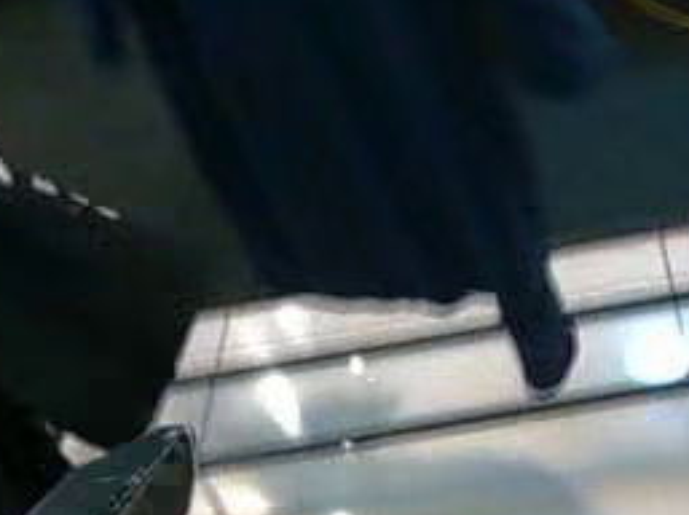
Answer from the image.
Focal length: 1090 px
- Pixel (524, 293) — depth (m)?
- 0.83 m
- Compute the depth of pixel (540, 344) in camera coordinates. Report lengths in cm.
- 85 cm
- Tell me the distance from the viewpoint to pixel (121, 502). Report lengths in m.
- 0.09 m
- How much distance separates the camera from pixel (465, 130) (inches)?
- 30 in
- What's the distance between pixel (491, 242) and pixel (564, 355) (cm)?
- 12 cm
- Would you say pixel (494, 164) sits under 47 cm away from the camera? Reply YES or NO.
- NO
